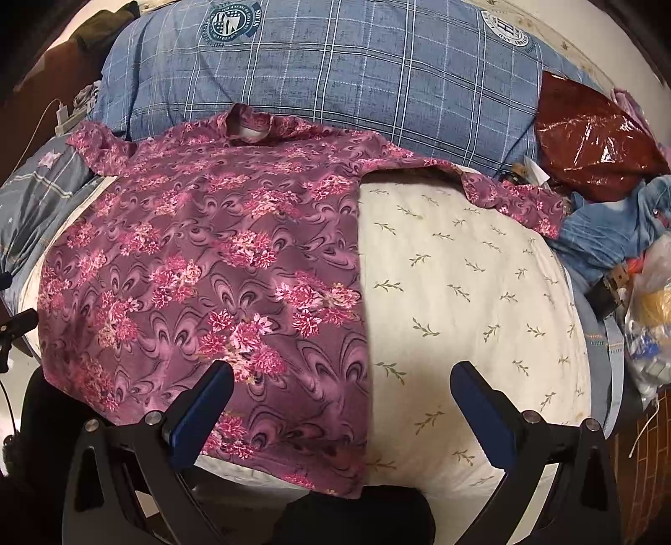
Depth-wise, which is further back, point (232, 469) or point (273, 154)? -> point (273, 154)
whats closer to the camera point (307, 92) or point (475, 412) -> point (475, 412)
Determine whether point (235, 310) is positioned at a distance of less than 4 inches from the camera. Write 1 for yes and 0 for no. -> 0
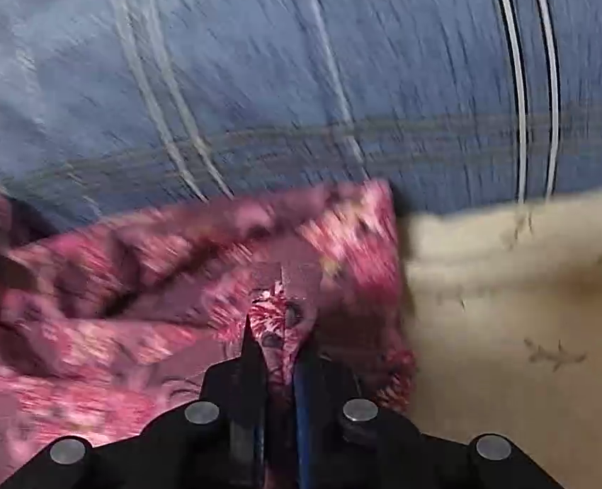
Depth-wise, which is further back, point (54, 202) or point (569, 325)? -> point (54, 202)
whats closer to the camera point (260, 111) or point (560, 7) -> point (560, 7)
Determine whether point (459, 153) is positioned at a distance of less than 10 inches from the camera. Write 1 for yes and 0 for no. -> 1
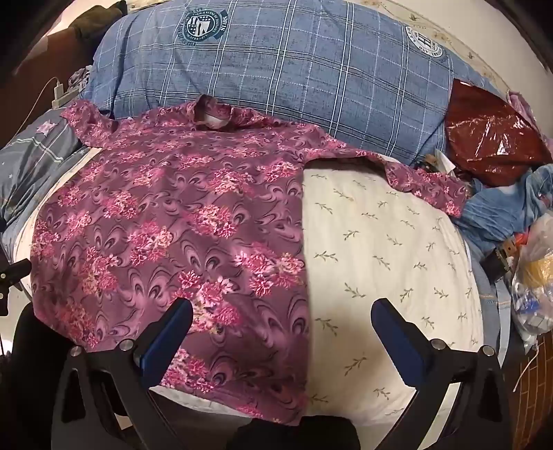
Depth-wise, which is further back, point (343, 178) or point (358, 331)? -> point (343, 178)
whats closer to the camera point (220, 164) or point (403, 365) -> point (403, 365)
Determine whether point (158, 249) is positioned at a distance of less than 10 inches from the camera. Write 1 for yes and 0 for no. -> 1
